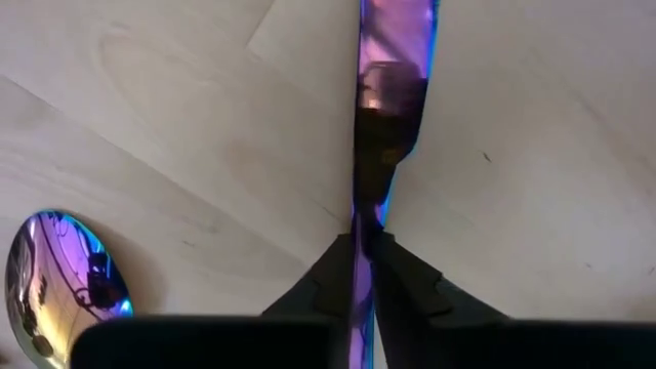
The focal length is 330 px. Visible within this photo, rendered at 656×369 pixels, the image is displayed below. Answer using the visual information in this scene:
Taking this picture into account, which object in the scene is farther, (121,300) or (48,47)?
(121,300)

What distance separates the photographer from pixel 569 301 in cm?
11.8

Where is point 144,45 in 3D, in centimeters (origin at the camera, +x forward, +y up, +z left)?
(8.5, 3.7, 4.8)

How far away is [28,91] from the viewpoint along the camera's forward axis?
90 mm

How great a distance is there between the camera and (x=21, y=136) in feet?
0.31

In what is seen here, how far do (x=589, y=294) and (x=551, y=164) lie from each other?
56 mm

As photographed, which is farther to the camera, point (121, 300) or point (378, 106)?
point (121, 300)

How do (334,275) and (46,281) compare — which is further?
(46,281)

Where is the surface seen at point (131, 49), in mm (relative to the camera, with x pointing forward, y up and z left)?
(86, 36, 52)

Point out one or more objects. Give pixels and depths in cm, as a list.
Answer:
- purple knife [395, 62]: 8.2 cm

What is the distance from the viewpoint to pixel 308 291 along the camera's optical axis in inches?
2.57

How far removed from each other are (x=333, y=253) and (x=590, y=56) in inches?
3.30

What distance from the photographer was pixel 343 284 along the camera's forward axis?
0.07 metres

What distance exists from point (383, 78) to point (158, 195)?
0.08 meters

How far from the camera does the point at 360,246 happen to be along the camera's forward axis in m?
0.11

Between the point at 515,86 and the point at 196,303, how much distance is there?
0.411 feet

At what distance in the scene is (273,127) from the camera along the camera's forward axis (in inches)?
3.70

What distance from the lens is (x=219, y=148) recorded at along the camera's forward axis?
97 millimetres
